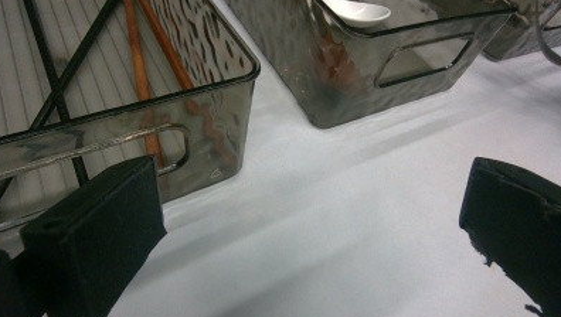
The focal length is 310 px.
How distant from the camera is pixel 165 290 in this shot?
0.471 ft

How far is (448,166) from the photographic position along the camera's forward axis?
0.219 meters

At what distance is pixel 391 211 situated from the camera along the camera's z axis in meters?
0.190

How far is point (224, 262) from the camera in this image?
15.6 cm

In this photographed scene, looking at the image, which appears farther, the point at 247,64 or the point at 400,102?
the point at 400,102

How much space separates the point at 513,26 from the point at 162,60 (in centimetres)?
32.0

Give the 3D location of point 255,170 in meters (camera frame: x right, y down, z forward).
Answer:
(-0.015, 0.007, 0.190)

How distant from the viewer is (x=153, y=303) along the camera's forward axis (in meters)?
0.140

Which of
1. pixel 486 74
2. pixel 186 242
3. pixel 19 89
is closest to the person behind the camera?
pixel 186 242

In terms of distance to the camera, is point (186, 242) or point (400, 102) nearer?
point (186, 242)

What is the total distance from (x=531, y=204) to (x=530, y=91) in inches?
12.00

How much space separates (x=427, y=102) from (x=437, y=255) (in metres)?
0.134

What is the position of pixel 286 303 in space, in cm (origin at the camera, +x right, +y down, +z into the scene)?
(0.3, 7.1, 15.0)

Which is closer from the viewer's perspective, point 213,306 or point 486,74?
point 213,306

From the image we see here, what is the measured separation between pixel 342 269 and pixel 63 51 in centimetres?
23.7

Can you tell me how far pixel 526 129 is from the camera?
0.260 metres

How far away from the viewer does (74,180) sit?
0.165 metres

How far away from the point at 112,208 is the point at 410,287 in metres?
0.157

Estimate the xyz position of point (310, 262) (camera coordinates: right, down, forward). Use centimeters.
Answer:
(1.6, 5.5, 16.3)

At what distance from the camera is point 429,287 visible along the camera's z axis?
16.6cm

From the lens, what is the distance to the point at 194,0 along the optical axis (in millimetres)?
165

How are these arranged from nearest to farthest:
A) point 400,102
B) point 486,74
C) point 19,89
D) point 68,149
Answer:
point 68,149
point 19,89
point 400,102
point 486,74

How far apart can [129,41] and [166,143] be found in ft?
0.338
